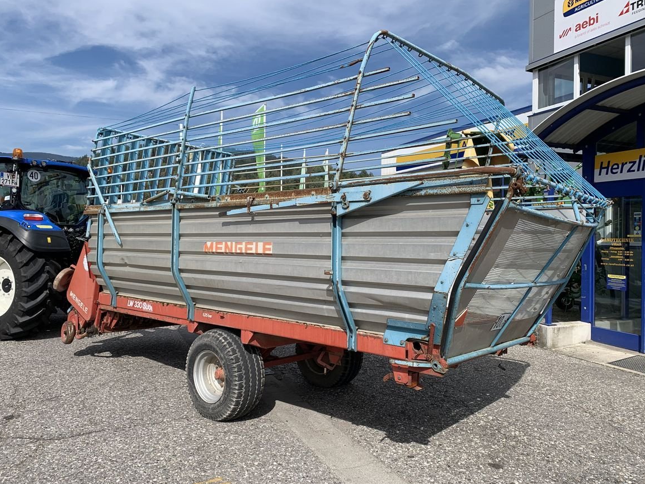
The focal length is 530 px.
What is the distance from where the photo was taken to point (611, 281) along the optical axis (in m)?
7.36

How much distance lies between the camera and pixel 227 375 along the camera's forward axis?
13.9ft

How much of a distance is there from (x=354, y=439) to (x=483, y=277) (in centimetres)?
170

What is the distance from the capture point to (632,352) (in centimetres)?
697

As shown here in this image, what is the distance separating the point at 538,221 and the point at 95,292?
4627 millimetres

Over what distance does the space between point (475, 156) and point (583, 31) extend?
1354 centimetres

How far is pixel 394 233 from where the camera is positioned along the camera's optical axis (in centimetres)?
332

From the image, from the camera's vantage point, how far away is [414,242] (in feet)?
10.6

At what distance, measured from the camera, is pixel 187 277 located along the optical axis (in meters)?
4.62

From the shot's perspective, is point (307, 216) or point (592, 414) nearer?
point (307, 216)

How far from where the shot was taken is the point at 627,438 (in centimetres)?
421

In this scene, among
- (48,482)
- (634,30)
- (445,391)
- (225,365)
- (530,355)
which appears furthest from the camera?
(634,30)

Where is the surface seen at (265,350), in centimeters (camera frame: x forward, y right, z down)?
(457, -49, 94)

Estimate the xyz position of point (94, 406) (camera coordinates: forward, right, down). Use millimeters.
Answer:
(4719, -2045, 1473)

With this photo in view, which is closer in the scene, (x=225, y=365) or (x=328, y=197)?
(x=328, y=197)

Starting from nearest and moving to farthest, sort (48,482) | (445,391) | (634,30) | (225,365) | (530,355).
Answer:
(48,482) → (225,365) → (445,391) → (530,355) → (634,30)

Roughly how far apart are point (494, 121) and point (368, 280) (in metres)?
1.84

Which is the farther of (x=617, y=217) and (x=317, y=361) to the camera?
(x=617, y=217)

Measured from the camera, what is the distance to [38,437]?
404 cm

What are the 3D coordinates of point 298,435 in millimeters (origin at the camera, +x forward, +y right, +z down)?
(4132, -189, 1521)

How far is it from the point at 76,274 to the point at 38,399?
5.32ft

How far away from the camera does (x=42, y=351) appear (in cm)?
668

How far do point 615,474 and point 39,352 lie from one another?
20.7 ft
